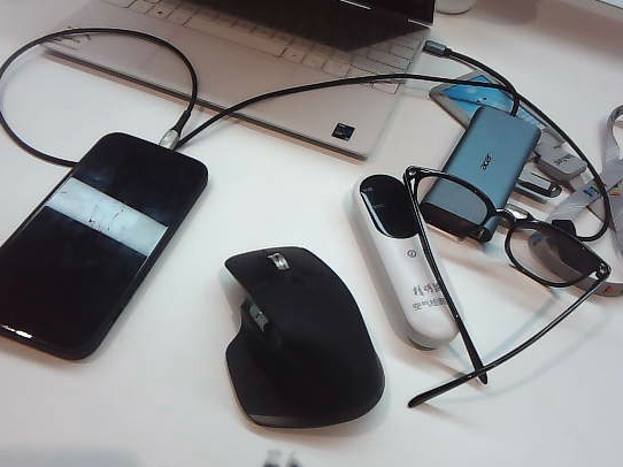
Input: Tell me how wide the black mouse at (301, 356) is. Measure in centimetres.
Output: 7.8 centimetres, roughly.
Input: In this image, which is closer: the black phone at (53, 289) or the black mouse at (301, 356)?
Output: Closer: the black mouse
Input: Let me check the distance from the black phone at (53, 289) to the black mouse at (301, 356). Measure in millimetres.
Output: approx 153 millimetres
